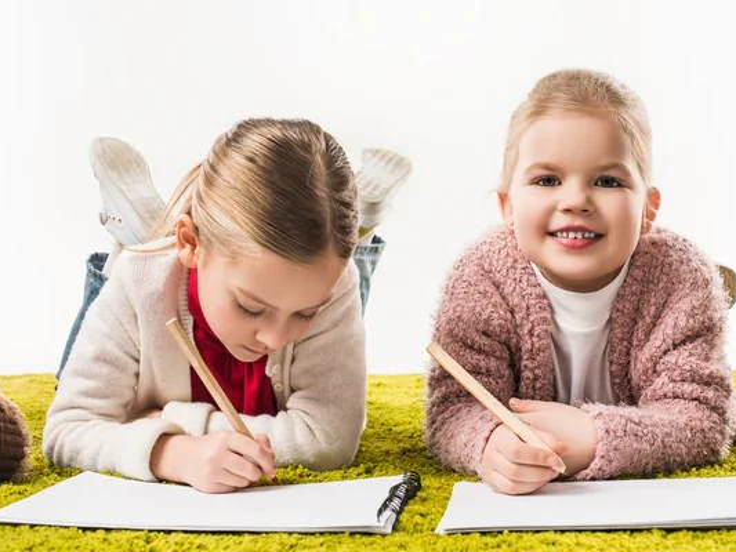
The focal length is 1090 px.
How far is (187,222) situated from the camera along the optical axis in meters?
1.18

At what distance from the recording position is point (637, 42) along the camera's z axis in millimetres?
2699

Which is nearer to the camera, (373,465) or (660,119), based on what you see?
(373,465)

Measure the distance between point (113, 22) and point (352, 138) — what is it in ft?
2.21

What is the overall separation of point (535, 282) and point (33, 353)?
1.74 m

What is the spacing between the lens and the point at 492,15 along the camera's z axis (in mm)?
2703

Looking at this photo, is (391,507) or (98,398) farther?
(98,398)

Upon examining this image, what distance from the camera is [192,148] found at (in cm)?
271

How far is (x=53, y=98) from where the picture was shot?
280 centimetres

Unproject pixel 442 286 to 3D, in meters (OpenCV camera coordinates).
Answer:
(0.09, 0.01, 1.38)

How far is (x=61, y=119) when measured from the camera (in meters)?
2.80

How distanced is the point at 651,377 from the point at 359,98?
1.58 metres

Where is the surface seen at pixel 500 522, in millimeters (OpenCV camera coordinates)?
(119, 221, 973)

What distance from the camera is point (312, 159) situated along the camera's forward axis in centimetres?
114

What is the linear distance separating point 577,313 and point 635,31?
1.58m

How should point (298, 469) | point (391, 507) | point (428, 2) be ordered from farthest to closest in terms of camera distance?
point (428, 2) > point (298, 469) > point (391, 507)

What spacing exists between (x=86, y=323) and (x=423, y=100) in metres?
1.58

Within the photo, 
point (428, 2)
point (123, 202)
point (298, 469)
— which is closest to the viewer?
point (298, 469)

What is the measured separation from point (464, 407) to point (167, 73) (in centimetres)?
167

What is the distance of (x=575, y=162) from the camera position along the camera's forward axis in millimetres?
1230

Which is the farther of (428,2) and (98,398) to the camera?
(428,2)

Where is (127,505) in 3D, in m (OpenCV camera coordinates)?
(-0.23, 0.22, 1.05)

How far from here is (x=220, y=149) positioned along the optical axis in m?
1.19
